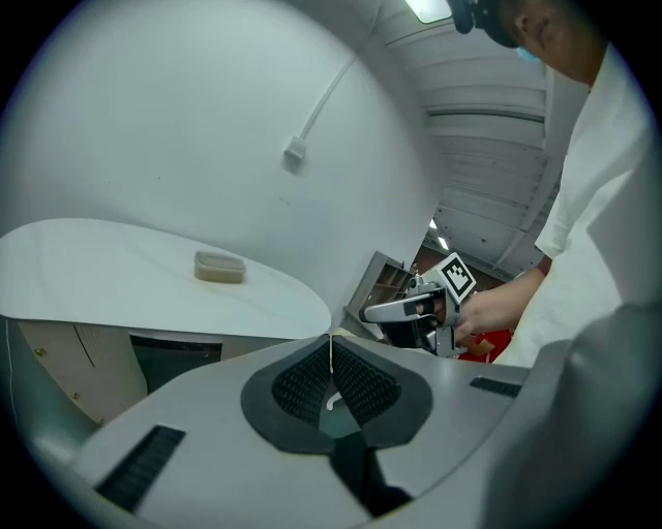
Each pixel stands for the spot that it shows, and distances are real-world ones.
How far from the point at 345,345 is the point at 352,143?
1.084 meters

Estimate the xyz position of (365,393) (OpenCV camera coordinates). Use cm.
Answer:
(1.9, 7.2, 7.1)

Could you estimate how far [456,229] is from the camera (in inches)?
120.38

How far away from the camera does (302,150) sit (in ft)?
2.137

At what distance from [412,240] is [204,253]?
6.185ft

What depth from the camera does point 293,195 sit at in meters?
0.772

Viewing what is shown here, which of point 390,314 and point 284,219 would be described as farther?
point 284,219

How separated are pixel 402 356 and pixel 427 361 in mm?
14

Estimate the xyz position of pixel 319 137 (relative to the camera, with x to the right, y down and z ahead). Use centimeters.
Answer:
(-6.1, -67.7, 70.4)

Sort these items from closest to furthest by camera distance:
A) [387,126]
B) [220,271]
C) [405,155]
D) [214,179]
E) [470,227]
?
[220,271] < [214,179] < [387,126] < [405,155] < [470,227]

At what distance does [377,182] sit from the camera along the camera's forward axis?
105.5 cm

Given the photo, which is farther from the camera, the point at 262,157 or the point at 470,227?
the point at 470,227

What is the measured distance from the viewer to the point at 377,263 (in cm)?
133.8

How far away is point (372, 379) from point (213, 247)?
78.5cm

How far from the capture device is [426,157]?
4.180 feet

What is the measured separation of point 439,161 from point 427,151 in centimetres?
35.0

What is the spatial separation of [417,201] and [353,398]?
1.810m

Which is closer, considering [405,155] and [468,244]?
[405,155]

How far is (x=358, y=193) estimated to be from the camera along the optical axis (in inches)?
39.54

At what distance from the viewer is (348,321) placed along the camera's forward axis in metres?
1.500

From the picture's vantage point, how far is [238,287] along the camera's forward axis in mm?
448

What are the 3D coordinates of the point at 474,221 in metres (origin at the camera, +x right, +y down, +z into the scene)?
(2.790, -0.821, 2.346)

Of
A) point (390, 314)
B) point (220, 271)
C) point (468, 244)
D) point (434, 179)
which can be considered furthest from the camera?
point (468, 244)
